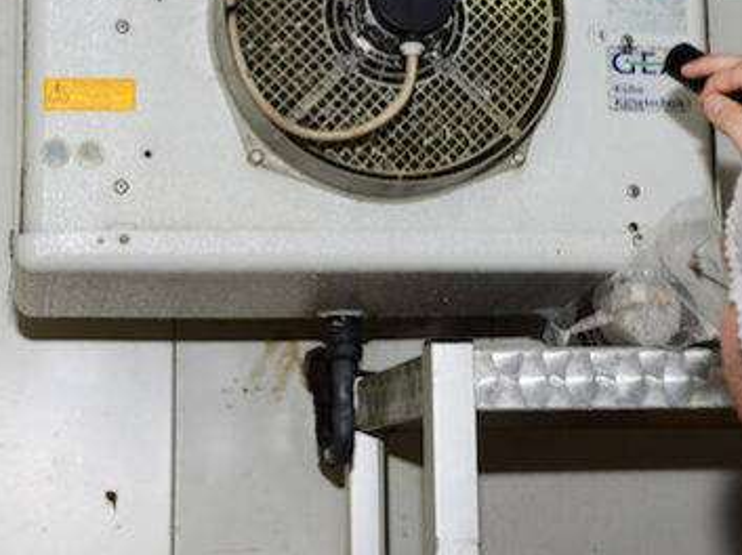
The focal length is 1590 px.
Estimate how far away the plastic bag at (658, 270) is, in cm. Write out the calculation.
Edge pixels: (545, 317), (721, 317)
Physical span ≈ 15.0 cm
Apparent span = 721 - 545 = 176 px
Distance from the camera = focal length * physical span / apparent span = 1590 * 15.0 / 176 = 135.5 cm
